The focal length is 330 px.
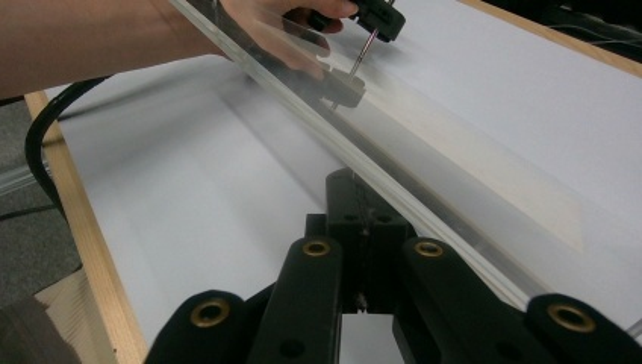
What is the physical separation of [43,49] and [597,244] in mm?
393

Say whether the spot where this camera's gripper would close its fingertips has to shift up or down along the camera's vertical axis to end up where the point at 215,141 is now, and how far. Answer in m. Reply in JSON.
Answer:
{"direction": "up", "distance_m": 0.041}

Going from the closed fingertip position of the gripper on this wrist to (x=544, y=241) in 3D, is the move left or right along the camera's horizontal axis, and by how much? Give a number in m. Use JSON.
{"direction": "right", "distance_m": 0.143}

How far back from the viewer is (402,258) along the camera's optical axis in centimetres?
7.3

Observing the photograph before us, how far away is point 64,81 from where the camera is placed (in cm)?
23.9

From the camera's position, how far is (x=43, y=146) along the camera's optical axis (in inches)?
10.92

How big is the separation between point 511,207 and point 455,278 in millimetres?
209

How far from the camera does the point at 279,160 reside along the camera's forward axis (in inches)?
10.55

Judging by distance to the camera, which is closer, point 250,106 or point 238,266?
point 238,266

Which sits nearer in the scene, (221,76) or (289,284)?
(289,284)

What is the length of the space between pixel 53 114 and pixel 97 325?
181 mm

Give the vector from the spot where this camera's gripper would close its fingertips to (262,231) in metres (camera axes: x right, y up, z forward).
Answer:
(-0.048, -0.027, 0.113)

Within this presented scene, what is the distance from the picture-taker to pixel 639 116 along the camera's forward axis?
12.06 inches

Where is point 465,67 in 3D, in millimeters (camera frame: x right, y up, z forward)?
(157, 124, 355)

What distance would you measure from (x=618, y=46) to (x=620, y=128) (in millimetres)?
1861

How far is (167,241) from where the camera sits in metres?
0.220

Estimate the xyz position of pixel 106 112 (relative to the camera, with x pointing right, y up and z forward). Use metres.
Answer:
(-0.199, 0.064, 0.304)

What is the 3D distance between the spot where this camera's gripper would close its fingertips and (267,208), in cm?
13.5

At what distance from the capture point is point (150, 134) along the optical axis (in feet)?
0.941

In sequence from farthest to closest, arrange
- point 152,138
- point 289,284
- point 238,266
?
point 152,138 > point 238,266 > point 289,284

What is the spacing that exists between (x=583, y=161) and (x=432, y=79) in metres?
0.152

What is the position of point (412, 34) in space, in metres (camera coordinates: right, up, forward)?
(0.112, 0.180, 0.400)

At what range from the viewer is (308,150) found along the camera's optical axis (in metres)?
0.275

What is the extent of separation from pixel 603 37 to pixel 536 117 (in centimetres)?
195.1

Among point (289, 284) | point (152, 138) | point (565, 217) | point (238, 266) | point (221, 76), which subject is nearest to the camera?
point (289, 284)

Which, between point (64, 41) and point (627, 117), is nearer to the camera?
point (64, 41)

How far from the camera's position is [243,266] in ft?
0.689
